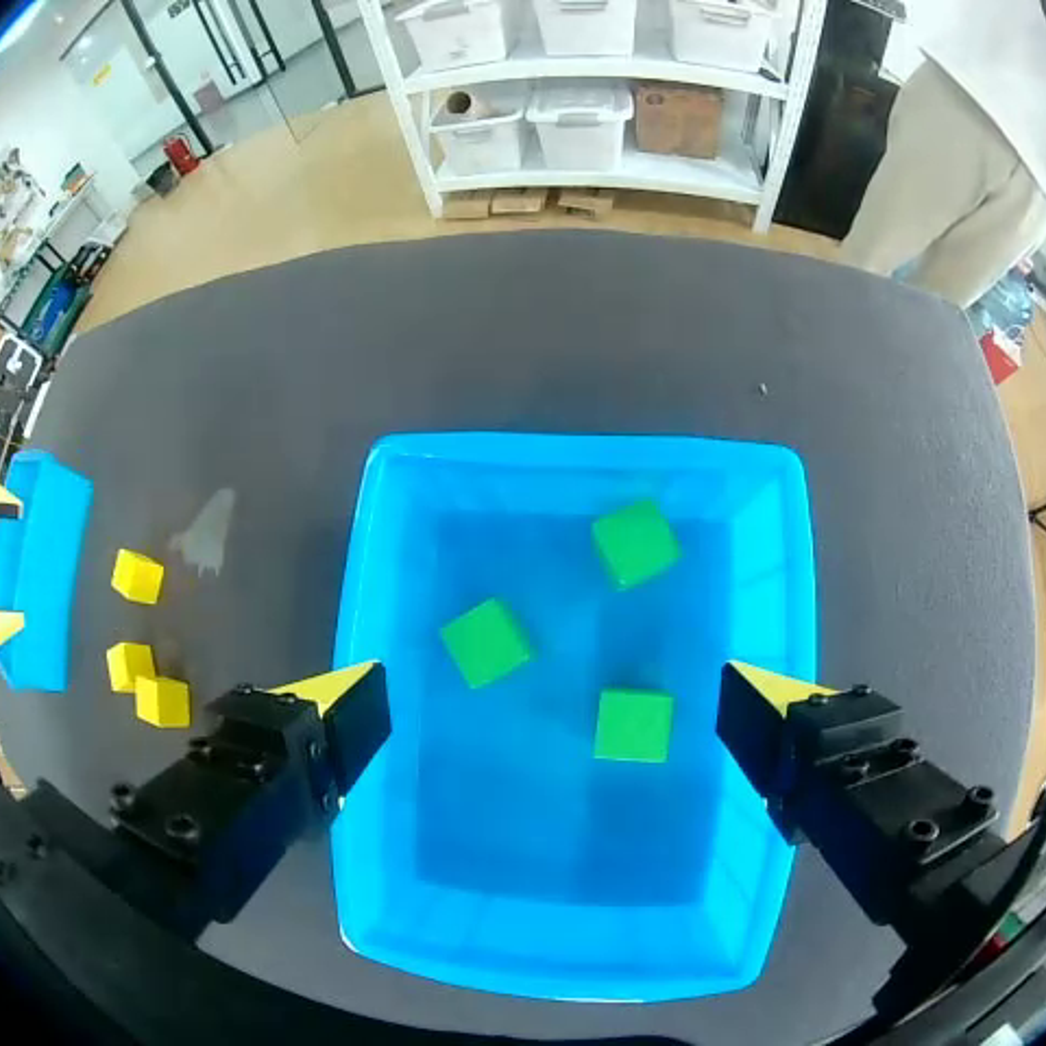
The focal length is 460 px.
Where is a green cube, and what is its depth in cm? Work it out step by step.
Pixel: (484, 641)
Opposite edges: (468, 613), (505, 675)
Size in the image = √((505 - 468)² + (675 - 613)²) = 72 px
True size ≈ 3.1 cm
Depth = focal length × true size / size in the image = 460 × 3.1 / 72 = 19.8 cm
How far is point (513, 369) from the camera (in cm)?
26.0
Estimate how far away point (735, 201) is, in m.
1.109
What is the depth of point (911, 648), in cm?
19.8
